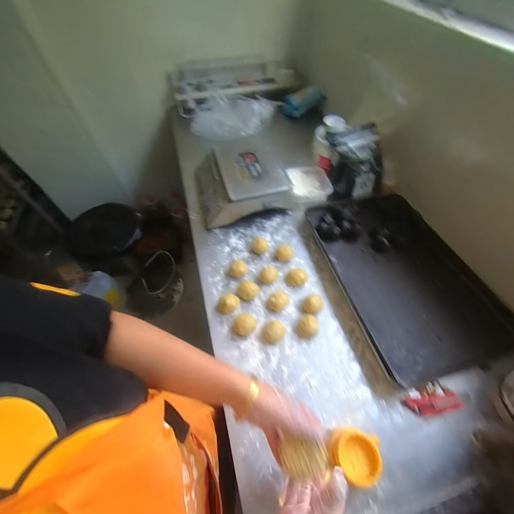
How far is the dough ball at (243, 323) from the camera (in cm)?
66.6
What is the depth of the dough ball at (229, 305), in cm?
70.5
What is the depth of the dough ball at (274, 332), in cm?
65.2
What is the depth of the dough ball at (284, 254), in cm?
79.4
